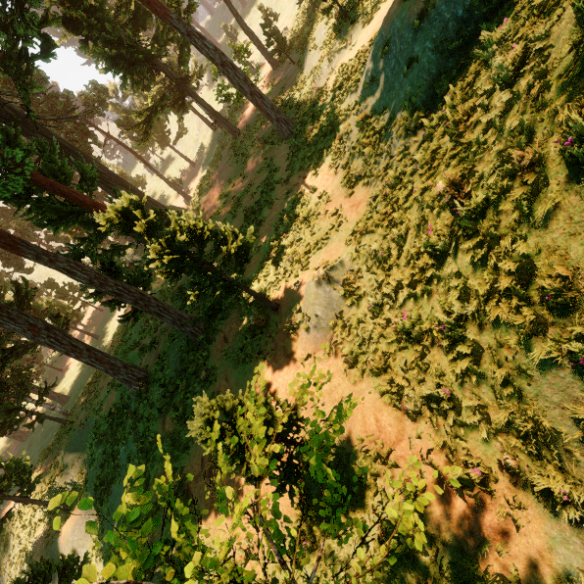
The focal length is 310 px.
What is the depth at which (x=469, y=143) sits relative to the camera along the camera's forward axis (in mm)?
5591

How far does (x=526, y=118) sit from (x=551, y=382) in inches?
134

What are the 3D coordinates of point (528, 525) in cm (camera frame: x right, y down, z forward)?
(328, 323, 438)

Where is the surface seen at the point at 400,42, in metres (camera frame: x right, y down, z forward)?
(3.40, -7.83, 9.65)

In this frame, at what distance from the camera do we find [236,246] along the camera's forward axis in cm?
964

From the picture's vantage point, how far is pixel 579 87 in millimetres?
3137

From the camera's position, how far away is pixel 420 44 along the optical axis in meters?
8.63

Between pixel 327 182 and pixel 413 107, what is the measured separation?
206 inches

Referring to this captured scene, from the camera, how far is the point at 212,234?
10498 millimetres

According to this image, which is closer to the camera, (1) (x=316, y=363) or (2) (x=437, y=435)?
(2) (x=437, y=435)

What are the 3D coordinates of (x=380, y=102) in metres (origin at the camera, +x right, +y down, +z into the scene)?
(3.20, -6.85, 11.16)

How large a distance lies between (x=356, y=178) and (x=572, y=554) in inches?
422

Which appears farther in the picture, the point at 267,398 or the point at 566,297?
the point at 267,398

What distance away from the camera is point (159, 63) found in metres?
24.8

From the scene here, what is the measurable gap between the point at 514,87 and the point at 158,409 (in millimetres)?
15115

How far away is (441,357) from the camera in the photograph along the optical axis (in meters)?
6.08

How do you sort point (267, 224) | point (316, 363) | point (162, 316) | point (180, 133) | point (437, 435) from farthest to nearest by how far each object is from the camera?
1. point (180, 133)
2. point (267, 224)
3. point (162, 316)
4. point (316, 363)
5. point (437, 435)

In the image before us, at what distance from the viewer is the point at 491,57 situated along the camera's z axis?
5.95m

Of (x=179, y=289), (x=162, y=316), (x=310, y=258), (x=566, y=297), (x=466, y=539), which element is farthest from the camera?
(x=179, y=289)

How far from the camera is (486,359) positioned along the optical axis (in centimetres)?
489

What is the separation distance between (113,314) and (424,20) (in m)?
47.8

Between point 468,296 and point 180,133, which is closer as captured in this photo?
point 468,296

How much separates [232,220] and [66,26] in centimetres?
1693
